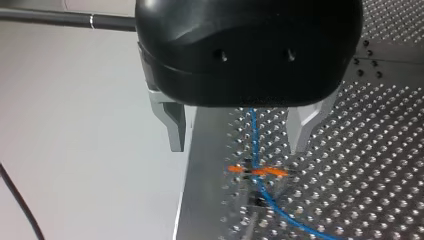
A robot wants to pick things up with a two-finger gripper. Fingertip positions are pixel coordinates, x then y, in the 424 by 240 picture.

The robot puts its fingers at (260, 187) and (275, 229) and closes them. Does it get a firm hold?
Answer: No

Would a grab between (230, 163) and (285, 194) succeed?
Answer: Yes

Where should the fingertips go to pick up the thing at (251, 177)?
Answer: [[242, 203], [279, 174]]

